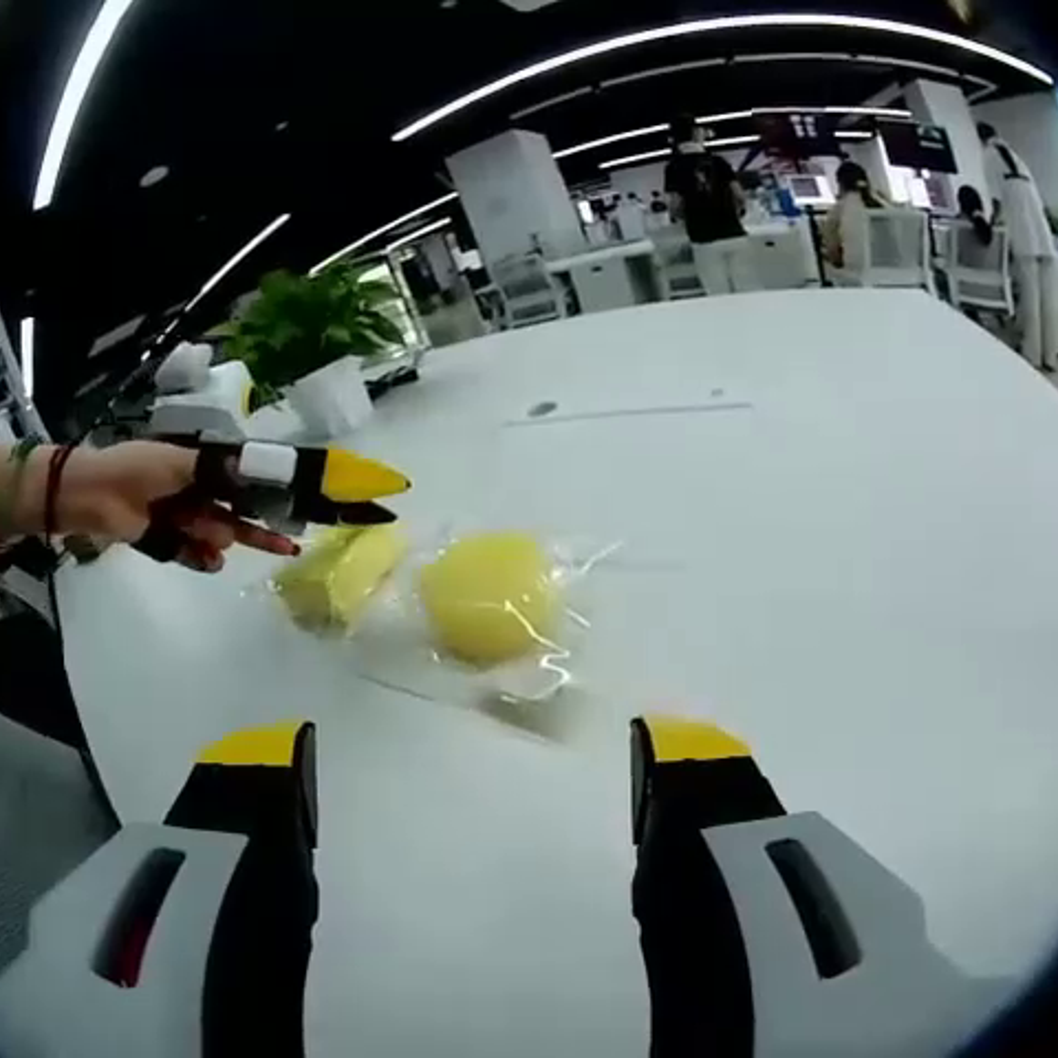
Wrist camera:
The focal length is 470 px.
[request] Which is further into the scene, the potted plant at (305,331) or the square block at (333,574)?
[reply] The potted plant
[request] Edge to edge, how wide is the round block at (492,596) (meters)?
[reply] 0.076 m
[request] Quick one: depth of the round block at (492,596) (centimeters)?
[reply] 24.6 cm
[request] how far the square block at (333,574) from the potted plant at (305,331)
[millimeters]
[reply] 561 mm
